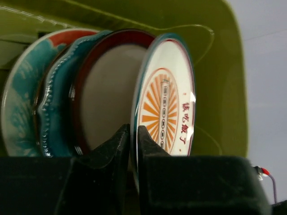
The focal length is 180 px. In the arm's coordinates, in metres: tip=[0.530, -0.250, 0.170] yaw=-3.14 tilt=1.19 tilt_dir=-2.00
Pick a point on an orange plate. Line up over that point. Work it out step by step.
Orange plate: at (166, 103)
Where the gripper would land: (105, 129)
Error right in the image ≈ 0.063 m
Error up in the image ≈ 0.030 m
Image right, in the arm's axes = (cos(yaw), sin(yaw)) = (cos(-3.14), sin(-3.14)) = (-1.000, -0.002)
Image up, in the arm's axes = (-sin(yaw), cos(yaw)) = (0.002, -1.000)
Move = error right × image right + error up × image up = 0.063 × (-1.000, -0.002) + 0.030 × (0.002, -1.000) = (-0.063, -0.030) m
New position = tip + move = (0.530, -0.250) + (-0.063, -0.030) = (0.467, -0.280) m
Length of the move = √((-0.063)² + (-0.030)²) = 0.070 m
Lined up to begin with (within 0.02 m)? 0.070 ≥ 0.02, so no
